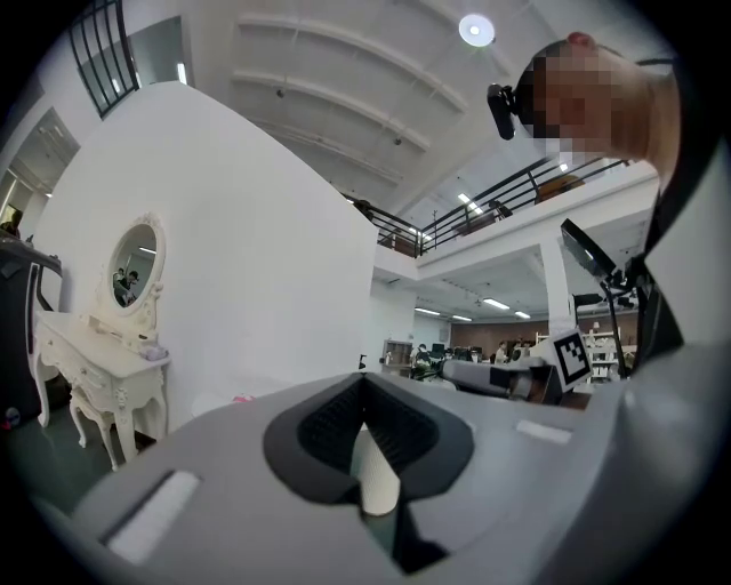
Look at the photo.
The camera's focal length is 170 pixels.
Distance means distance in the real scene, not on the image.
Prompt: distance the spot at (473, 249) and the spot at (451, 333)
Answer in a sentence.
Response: Taking depth into account, the spot at (473, 249) and the spot at (451, 333) are 14.2 feet apart.

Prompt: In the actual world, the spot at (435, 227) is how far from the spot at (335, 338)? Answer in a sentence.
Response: From the spot at (435, 227) to the spot at (335, 338) it is 12.4 feet.

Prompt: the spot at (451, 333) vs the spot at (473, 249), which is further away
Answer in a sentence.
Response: Comparing how far the spot at (451, 333) and the spot at (473, 249) are from the camera, the farther is the spot at (451, 333).

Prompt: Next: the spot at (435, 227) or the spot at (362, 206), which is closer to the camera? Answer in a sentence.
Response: Looking at the spot at (435, 227) and the spot at (362, 206), what sits nearer the lens is the spot at (362, 206).

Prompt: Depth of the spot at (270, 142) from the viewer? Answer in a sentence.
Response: Seen from the camera, the spot at (270, 142) lies at a depth of 3.6 feet.

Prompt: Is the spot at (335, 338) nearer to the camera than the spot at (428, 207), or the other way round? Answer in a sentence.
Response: From the camera's viewpoint, the closer of the spot at (428, 207) and the spot at (335, 338) is the spot at (335, 338).

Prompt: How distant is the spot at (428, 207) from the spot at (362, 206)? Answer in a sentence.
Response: The vector from the spot at (362, 206) to the spot at (428, 207) has a length of 11.6 feet.

